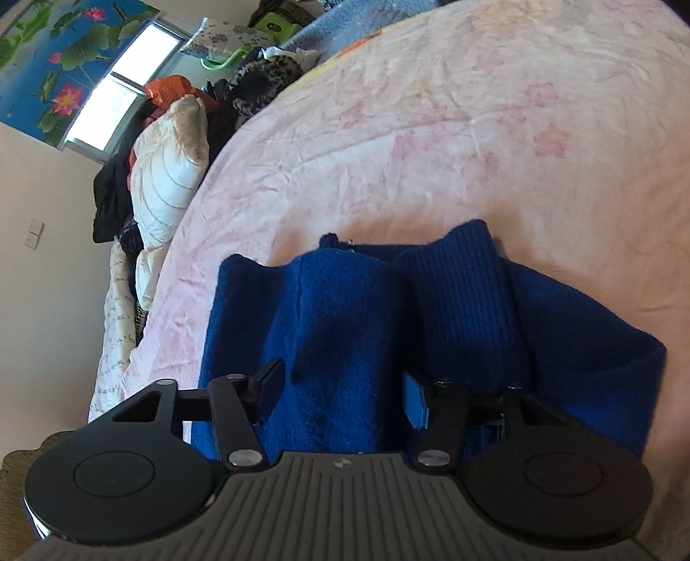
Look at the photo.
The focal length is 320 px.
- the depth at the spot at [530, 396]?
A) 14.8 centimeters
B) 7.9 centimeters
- B)
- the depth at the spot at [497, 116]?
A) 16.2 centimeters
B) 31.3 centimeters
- A)
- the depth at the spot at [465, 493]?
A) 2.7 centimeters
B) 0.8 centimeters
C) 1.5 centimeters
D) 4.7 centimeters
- D)
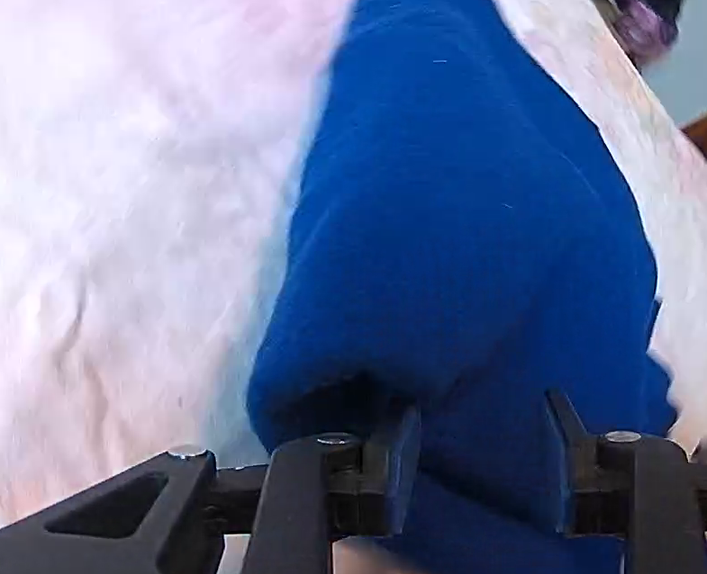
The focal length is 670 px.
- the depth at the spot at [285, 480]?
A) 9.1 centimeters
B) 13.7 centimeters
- A)
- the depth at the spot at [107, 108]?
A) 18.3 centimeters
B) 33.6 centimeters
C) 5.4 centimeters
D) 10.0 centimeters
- A)
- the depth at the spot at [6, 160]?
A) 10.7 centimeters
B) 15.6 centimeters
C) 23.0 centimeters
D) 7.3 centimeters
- B)
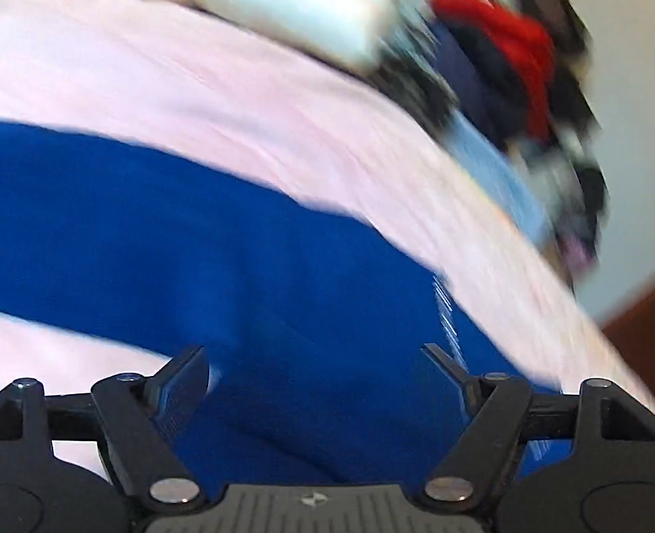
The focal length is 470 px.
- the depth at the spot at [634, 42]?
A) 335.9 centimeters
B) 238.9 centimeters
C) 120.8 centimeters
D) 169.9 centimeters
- D)
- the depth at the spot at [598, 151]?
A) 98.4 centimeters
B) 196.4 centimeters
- B)
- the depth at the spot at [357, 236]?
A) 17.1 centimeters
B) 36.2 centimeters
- B)
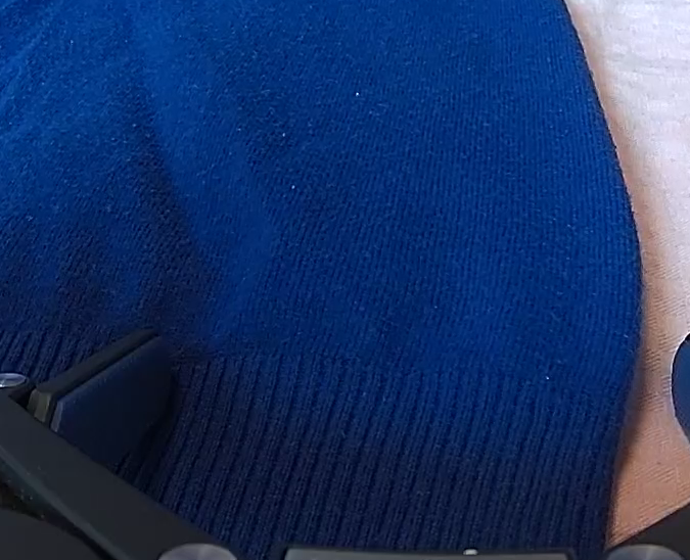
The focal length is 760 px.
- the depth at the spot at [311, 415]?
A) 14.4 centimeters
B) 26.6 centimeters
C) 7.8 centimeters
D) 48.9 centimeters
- A)
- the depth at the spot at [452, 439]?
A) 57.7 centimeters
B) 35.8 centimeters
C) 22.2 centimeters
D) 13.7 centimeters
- D)
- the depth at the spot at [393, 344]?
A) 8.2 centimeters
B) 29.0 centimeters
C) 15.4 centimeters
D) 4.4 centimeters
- C)
